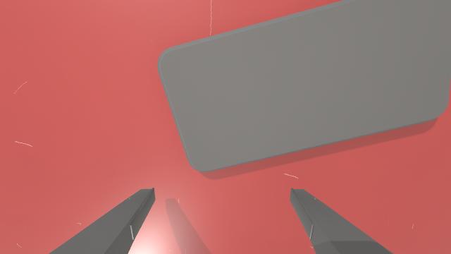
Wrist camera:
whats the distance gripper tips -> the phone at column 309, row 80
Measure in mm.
Roughly 78 millimeters.

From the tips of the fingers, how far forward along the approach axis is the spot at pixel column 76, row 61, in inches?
Around 0.5 inches to go.

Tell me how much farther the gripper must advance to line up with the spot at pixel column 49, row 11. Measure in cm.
1.3 centimeters in the pointing direction.

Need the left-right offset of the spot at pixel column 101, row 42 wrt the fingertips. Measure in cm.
6.2 centimeters left to line up with the spot at pixel column 101, row 42.

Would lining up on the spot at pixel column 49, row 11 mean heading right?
no

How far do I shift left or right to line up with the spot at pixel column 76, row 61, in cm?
Roughly 7.7 centimeters left.

